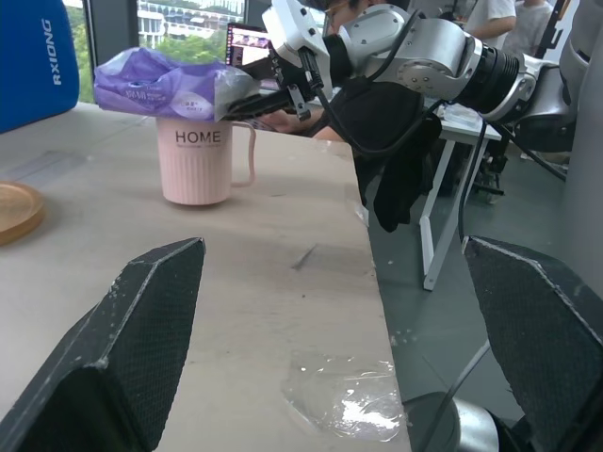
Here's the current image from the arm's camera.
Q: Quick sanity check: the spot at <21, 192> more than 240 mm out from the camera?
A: Yep
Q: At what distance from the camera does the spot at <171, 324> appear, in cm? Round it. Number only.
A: 8
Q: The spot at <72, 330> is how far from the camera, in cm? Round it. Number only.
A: 6
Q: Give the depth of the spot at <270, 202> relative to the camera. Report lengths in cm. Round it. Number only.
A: 44
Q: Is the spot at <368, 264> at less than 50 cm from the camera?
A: Yep
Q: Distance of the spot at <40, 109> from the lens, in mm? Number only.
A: 565
